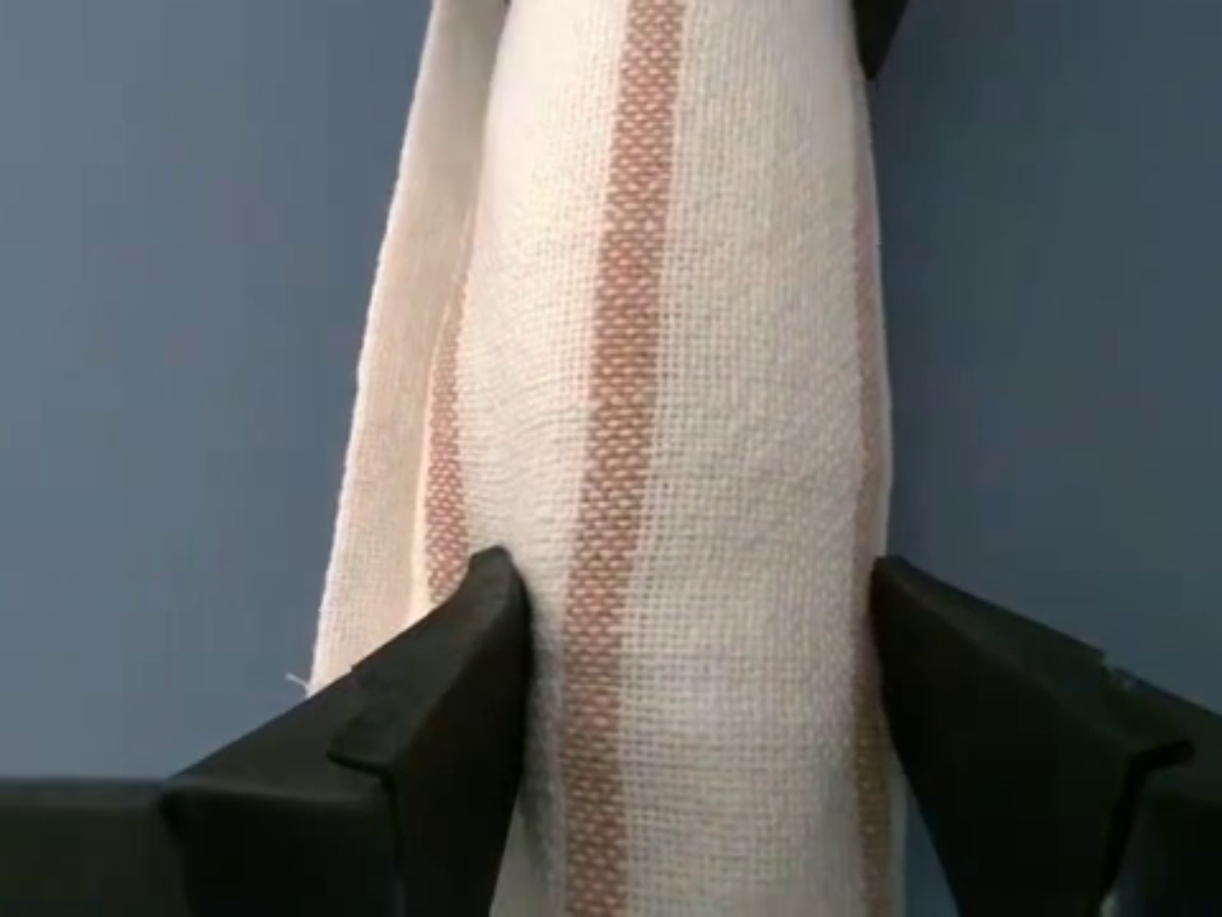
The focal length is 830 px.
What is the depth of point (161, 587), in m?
0.136
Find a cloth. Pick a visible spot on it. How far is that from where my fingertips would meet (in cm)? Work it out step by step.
Where the fingertips would meet: pixel (694, 613), depth ~ 11.0 cm
Cloth: pixel (619, 421), depth ~ 10.1 cm
Ahead = object depth - fingertip depth = 10.1 - 11.0 = -0.9 cm
Right of the fingertips ~ -1.0 cm
Down from the fingertips ~ -2.5 cm
Straight-line distance = sqrt(ahead**2 + right**2 + down**2) = sqrt((-0.9)**2 + (-1.0)**2 + (-2.5)**2) = 2.8 cm
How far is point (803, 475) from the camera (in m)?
0.101
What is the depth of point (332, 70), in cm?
15.6
